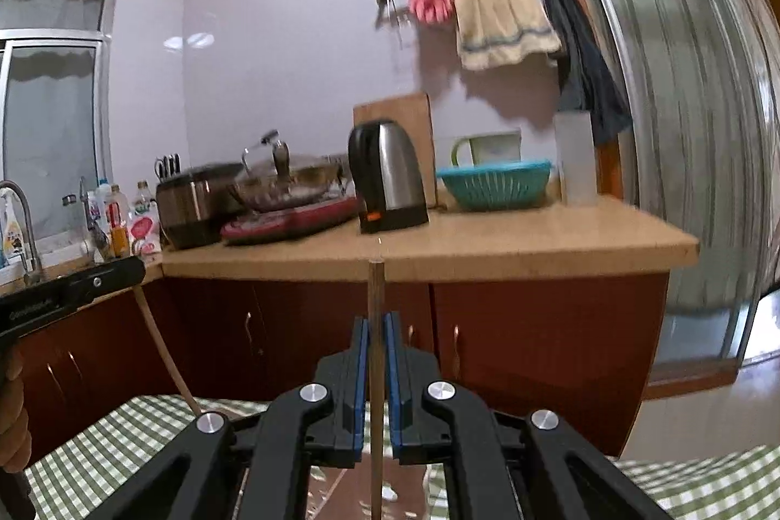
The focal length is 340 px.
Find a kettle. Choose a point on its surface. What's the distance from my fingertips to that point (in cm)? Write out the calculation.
Where the fingertips would meet: at (376, 336), depth ≈ 12.9 cm
Kettle: at (383, 159), depth ≈ 63.9 cm
Ahead = object depth − fingertip depth = 63.9 − 12.9 = 51.0 cm
Right of the fingertips ≈ 1.6 cm
Down from the fingertips ≈ -19.9 cm
Distance = √(ahead² + right² + down²) = √(51.0² + 1.6² + (-19.9)²) = 54.8 cm
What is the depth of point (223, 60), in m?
1.237
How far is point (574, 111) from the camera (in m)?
0.708
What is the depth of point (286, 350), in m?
0.650
